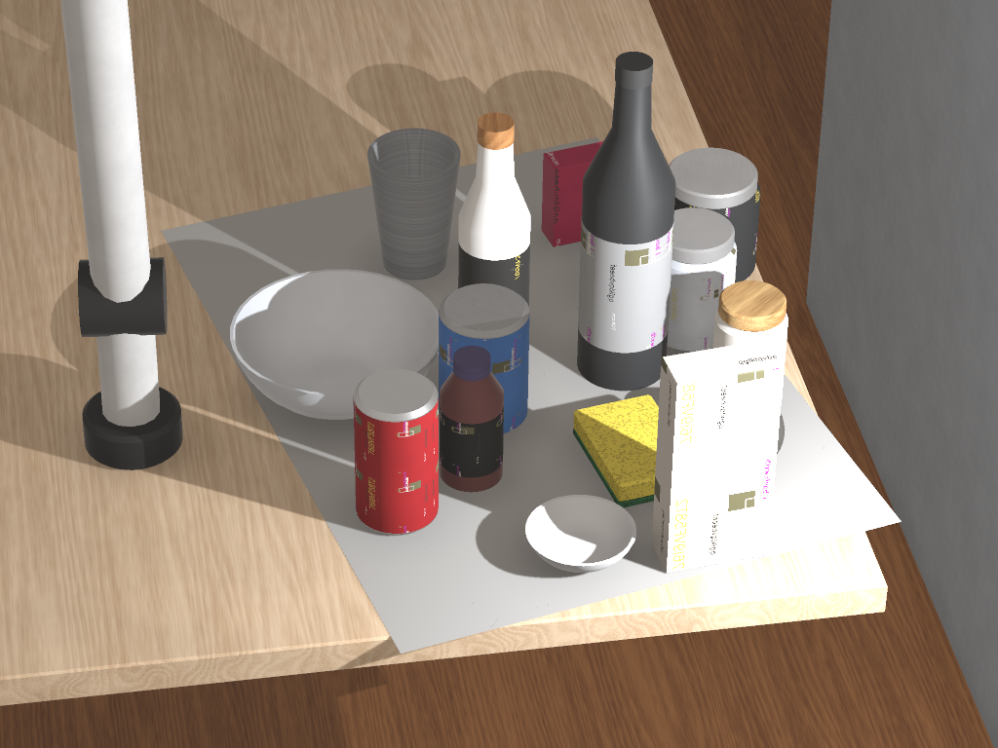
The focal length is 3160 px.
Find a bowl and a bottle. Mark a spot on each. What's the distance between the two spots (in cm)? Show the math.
Bowl: pixel (581, 533), depth ≈ 251.0 cm
Bottle: pixel (471, 423), depth ≈ 251.3 cm
Gap in the image plane ≈ 12.4 cm
Depth gap = 251.3 − 251.0 = 0.3 cm
Total distance = √(gap in the image plane² + depth gap²) = √(12.4² + 0.3²) = 12.4 cm
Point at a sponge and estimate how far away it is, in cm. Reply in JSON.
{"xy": [622, 446], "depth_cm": 256.6}
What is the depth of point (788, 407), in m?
2.650
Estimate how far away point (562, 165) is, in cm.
278.8
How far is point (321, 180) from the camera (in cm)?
291.6
